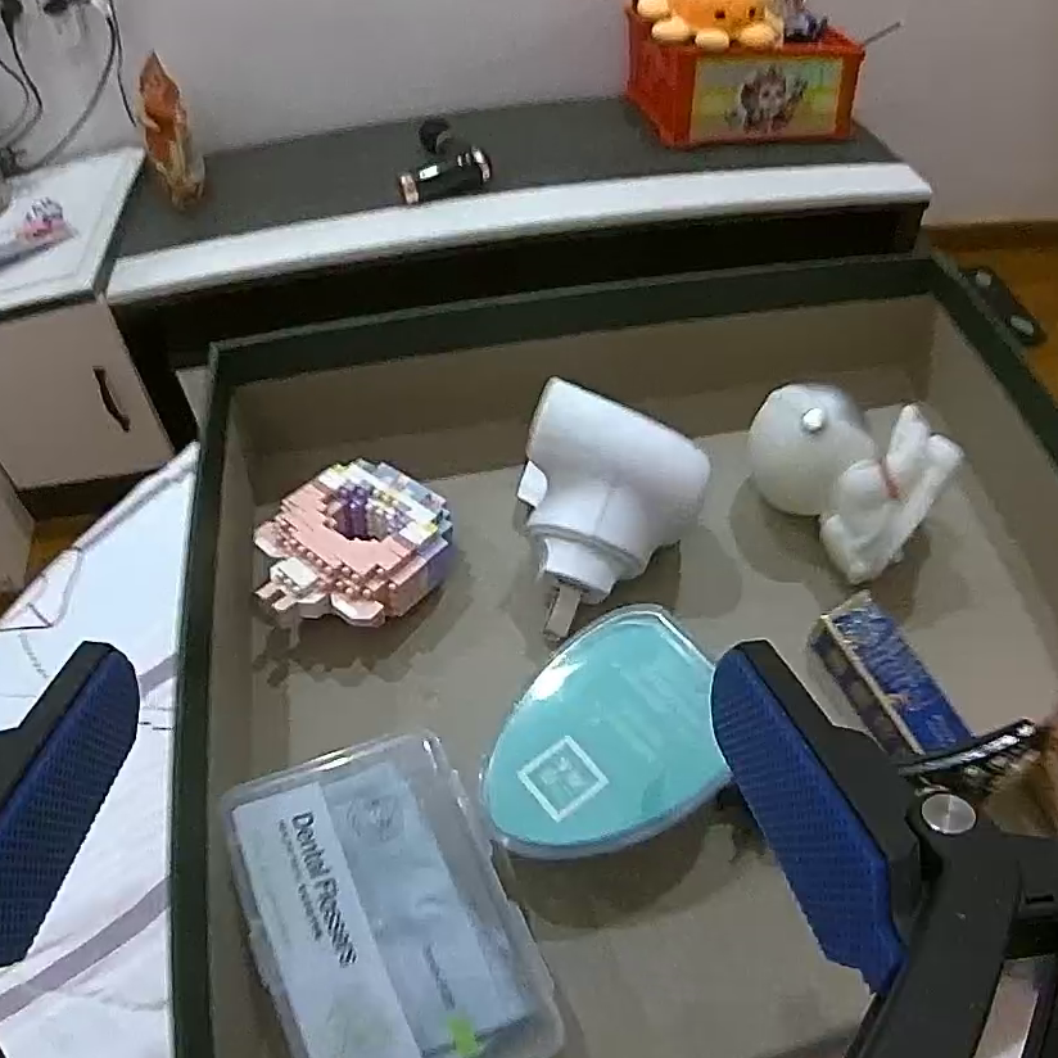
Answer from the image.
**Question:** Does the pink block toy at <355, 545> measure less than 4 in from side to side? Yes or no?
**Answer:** Yes

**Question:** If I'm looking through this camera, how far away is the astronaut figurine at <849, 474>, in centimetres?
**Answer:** 21.6 cm

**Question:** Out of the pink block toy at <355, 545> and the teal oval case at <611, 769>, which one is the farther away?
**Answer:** The pink block toy

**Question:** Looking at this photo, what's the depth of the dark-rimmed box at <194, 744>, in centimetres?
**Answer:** 17.5 cm

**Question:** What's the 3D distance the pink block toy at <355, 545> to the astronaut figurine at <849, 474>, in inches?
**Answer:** 6.0 in

